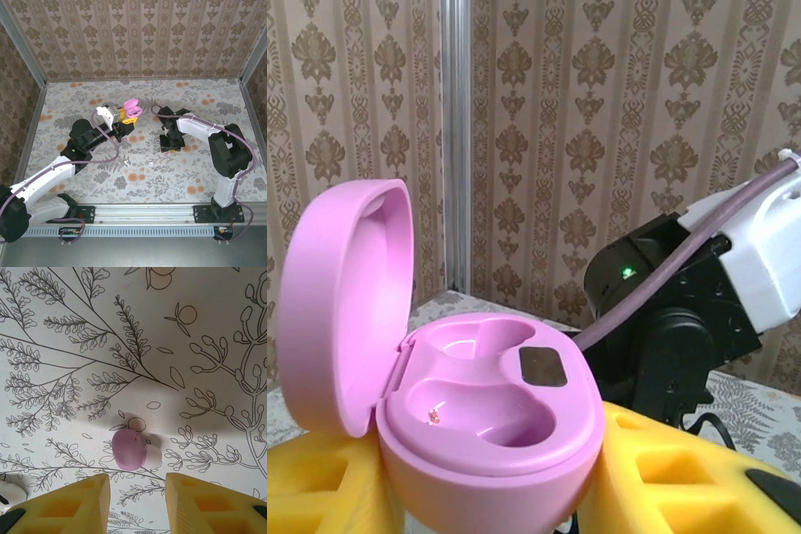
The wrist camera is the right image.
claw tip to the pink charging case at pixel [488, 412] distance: 17 millimetres
